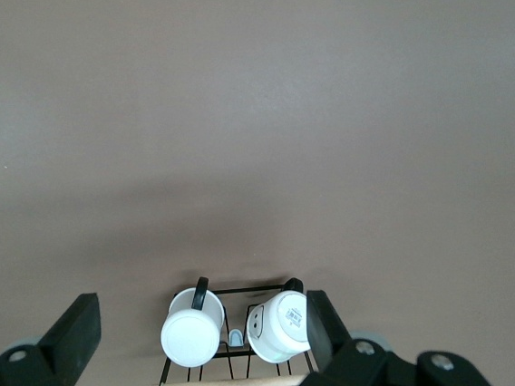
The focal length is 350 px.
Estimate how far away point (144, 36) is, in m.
0.60
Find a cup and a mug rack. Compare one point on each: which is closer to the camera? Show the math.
Cup: pixel (191, 329), depth ≈ 51.2 cm
Mug rack: pixel (226, 354), depth ≈ 63.4 cm
Comparison: 51.2 < 63.4
Closer to the camera: cup
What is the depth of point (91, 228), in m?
0.65
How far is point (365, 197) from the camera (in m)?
0.63
